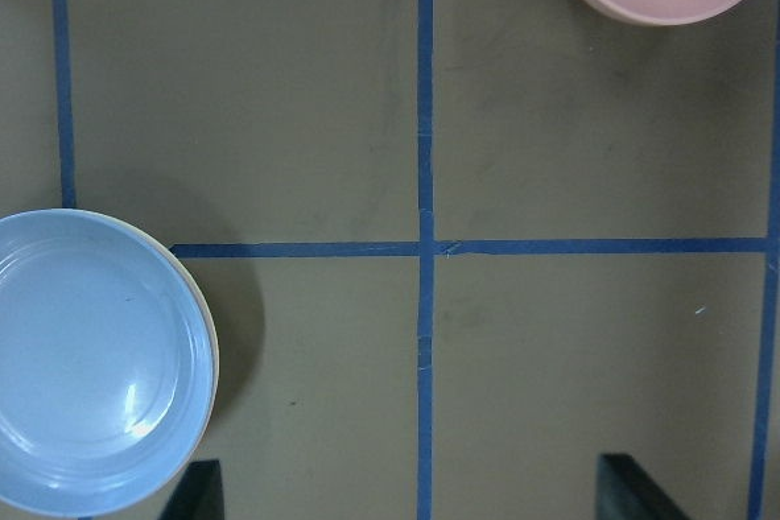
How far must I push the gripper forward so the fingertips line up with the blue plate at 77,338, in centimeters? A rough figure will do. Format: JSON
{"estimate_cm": 26}
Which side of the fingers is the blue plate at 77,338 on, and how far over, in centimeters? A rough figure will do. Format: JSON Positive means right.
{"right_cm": -21}
